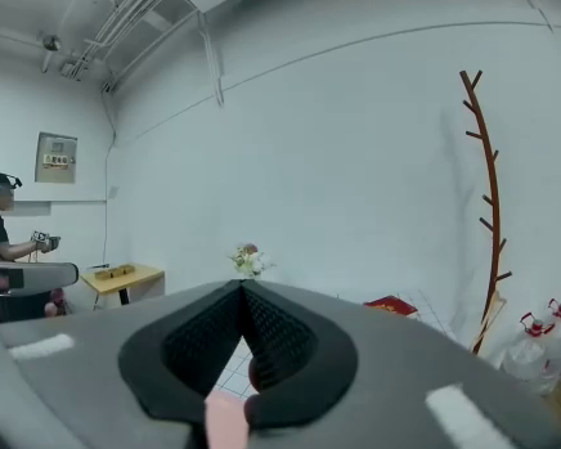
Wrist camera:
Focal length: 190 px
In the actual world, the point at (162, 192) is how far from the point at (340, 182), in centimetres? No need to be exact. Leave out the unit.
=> 139
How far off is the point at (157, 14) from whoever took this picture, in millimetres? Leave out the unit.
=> 897
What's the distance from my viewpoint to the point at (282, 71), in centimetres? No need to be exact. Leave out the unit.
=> 98
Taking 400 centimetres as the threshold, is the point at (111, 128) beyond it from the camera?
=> no
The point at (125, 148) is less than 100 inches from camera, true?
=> yes
